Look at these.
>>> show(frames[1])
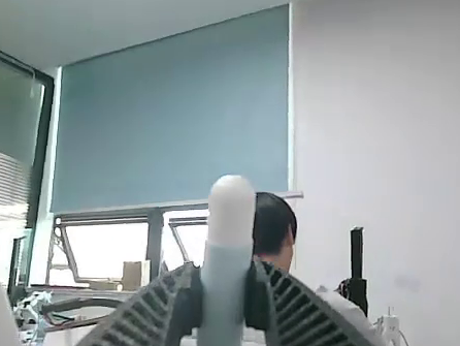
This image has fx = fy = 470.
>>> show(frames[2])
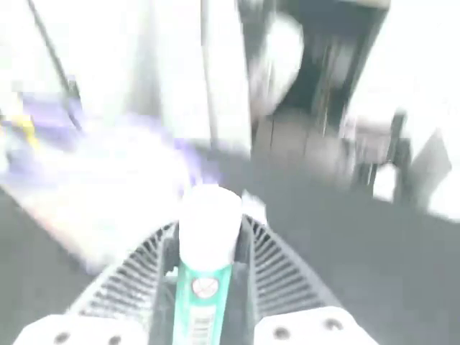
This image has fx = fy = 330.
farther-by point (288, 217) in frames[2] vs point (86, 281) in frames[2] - 7 cm
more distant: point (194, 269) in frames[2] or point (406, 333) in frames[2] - point (406, 333) in frames[2]
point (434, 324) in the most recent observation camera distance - 32 cm
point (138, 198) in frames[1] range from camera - 254 cm
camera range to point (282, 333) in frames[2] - 7 cm
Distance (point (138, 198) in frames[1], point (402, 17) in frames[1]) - 157 cm
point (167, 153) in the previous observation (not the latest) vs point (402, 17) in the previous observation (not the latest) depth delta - 52 cm
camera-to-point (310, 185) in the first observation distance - 202 cm
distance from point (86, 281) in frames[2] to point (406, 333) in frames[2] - 31 cm
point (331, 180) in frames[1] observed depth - 197 cm
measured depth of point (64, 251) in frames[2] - 33 cm
